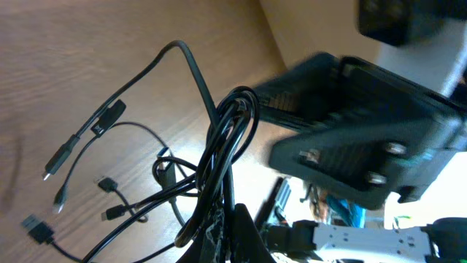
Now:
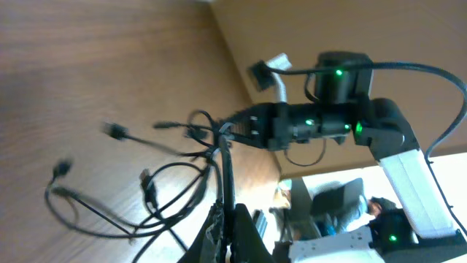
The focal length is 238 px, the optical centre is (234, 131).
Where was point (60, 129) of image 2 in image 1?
[35, 94]
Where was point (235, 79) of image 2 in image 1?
[259, 26]
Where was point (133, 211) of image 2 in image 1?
[134, 184]
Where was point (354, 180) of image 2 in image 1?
hidden
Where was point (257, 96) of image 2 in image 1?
[286, 46]
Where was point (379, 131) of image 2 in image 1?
moved
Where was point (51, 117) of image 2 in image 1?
[21, 79]
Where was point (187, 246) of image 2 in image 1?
hidden
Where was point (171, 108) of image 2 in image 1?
[178, 63]
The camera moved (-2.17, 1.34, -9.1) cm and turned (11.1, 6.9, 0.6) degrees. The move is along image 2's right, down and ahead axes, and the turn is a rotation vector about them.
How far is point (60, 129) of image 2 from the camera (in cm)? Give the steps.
Match in image 1: (35, 94)
Lens distortion: small
Without the rotation = (35, 94) rotated by (-11.1, -6.9, -0.6) degrees = (-17, 141)
Disparity in x = -17 - 60 = -77 px
Pixels from centre = -17 - 234 = -251 px
Depth = (focal length · move right - pixels from centre · move ahead) / disparity = (238 · (-2.17) - (-251) · (-9.1)) / (-77) = (-516.46 - 2284.1) / (-77) = -2800.56 / (-77) = 36.4 cm
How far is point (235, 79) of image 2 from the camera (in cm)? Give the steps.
Match in image 1: (259, 26)
Lens distortion: small
Without the rotation = (259, 26) rotated by (-11.1, -6.9, -0.6) degrees = (229, 78)
Disparity in x = 229 - 235 = -6 px, too small to triangulate
Depth ≈ 95.6 cm
